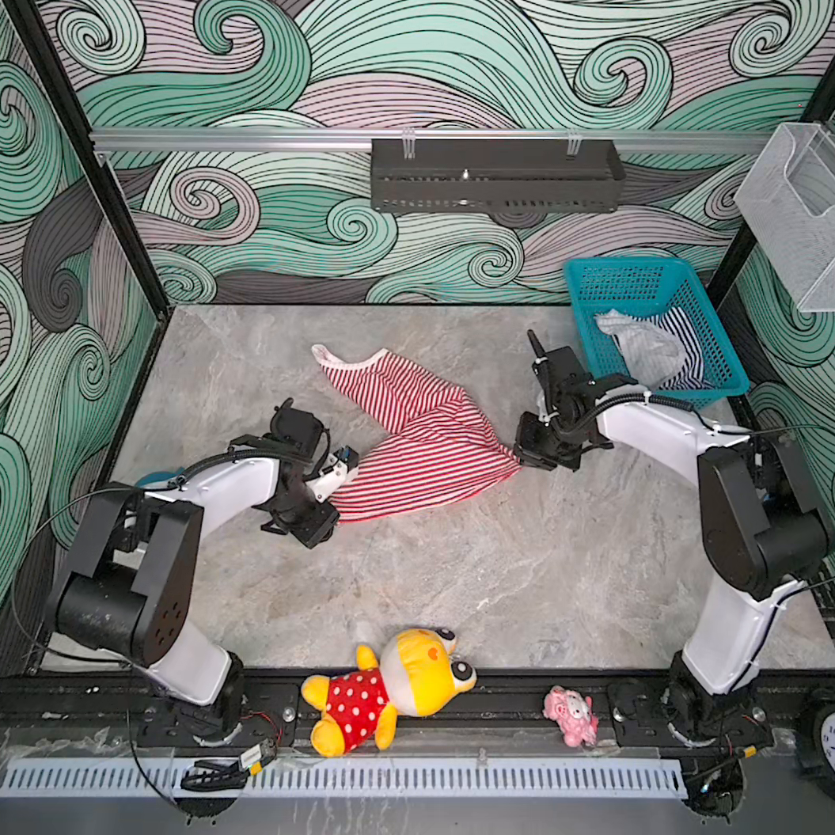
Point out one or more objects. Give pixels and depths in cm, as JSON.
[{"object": "yellow plush toy red dress", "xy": [417, 673], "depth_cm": 71.5}, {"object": "blue white striped tank top", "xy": [692, 377], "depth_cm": 104.6}, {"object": "small pink plush toy", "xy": [576, 716], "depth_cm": 71.6}, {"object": "black base mounting rail", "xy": [36, 718], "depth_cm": 75.4}, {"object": "white slotted cable duct", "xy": [16, 776], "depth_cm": 71.0}, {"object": "black perforated metal shelf", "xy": [573, 173], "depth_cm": 97.0}]
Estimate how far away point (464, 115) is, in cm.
95.0
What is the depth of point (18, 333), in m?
0.835
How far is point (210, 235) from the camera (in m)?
1.145
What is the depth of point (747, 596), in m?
0.515
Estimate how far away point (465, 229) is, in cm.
113.5
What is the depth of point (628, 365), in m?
1.118
